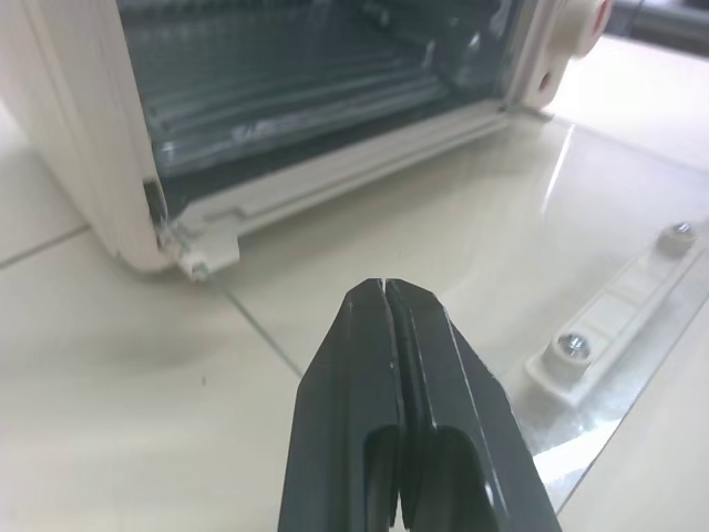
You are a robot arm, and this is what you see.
Q1. Which is closer: the surface at <347, 184>, the surface at <437, 126>?
A1. the surface at <347, 184>

Q2. Tell me the distance from the viewpoint to the surface at <624, 290>.
A2. 17.8 cm

Q3. Range to the surface at <266, 195>?
A3. 17.6 cm

